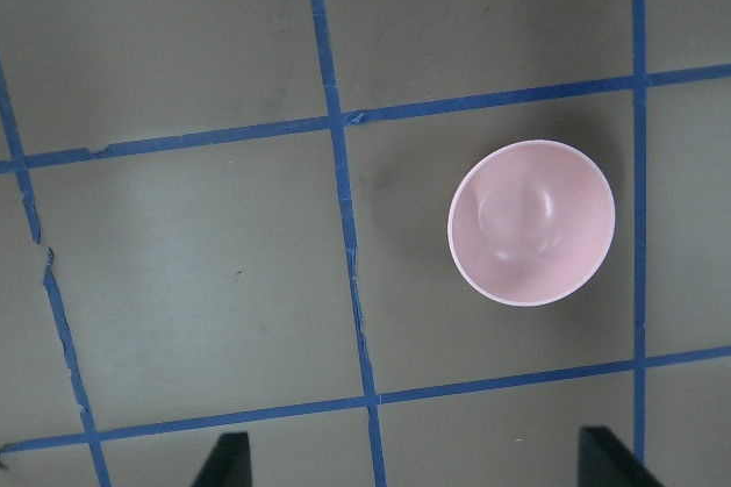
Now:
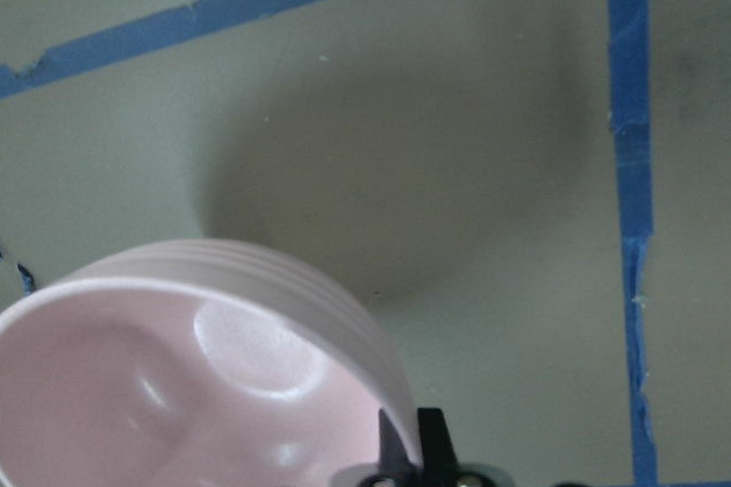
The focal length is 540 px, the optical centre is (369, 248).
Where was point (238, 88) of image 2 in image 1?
[193, 170]
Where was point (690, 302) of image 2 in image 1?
[376, 281]
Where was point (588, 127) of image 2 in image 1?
[330, 199]
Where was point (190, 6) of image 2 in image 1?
[180, 136]
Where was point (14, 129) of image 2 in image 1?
[79, 175]
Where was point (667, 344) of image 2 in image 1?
[369, 303]
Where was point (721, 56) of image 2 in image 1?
[372, 178]
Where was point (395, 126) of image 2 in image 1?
[256, 192]
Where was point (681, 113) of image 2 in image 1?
[362, 197]
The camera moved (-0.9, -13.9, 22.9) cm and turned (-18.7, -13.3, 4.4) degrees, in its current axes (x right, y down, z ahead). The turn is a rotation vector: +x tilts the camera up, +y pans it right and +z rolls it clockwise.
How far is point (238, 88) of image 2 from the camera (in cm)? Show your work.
Same point in image 1: (193, 170)
Lens distortion: small
Without the rotation = (193, 170) rotated by (18.7, 13.3, -4.4) degrees = (302, -7)
Shift in y = -7 − 88 = -95 px
Pixels from centre = -7 − 248 = -255 px
Depth = (focal length × move down − pixels from centre × move ahead) ÷ shift = (540 × (-13.9) − (-255) × 22.9) ÷ (-95) = (-7506 − (-5839.5)) ÷ (-95) = -1666.5 ÷ (-95) = 17.5 cm
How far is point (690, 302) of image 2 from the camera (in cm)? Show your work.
Same point in image 1: (376, 281)
Lens distortion: small
Without the rotation = (376, 281) rotated by (18.7, 13.3, -4.4) degrees = (503, 93)
Shift in y = 93 − 302 = -209 px
Pixels from centre = 93 − 248 = -155 px
Depth = (focal length × move down − pixels from centre × move ahead) ÷ shift = (540 × (-13.9) − (-155) × 22.9) ÷ (-209) = (-7506 − (-3549.5)) ÷ (-209) = -3956.5 ÷ (-209) = 18.9 cm
